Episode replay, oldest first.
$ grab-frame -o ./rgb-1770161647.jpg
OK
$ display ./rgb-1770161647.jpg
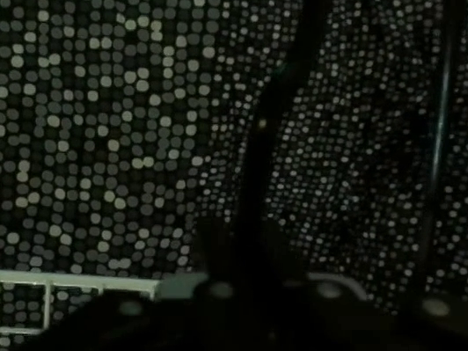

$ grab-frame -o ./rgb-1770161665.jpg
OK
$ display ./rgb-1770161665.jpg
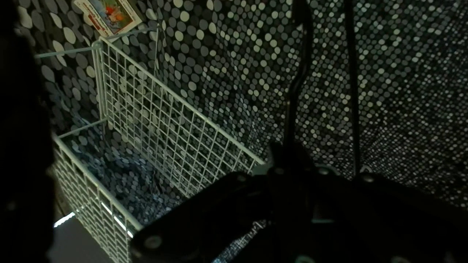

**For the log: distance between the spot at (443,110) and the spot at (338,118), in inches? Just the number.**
5.9

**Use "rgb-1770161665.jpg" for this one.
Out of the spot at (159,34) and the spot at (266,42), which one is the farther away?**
spot at (159,34)

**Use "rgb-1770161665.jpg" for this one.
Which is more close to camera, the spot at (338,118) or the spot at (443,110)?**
spot at (443,110)

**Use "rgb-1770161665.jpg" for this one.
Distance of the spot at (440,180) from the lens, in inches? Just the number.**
16.4

